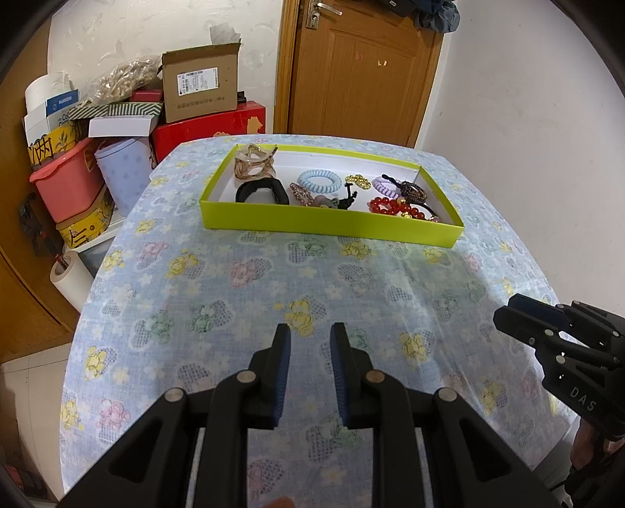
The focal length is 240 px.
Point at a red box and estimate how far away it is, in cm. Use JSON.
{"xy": [246, 118], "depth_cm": 68.7}
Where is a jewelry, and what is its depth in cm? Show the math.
Pixel: (302, 180)
Opposite edges: (297, 181), (341, 181)
Size in pixels = 341 − 297 = 44 px
Real size ≈ 5.5 cm
Distance from the camera = focal length × real size ÷ size in pixels = 240 × 5.5 ÷ 44 = 30.0 cm
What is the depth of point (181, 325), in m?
0.15
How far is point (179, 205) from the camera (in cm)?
24.8
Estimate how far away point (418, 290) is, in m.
0.20
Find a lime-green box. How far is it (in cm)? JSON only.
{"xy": [229, 214], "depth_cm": 21.1}
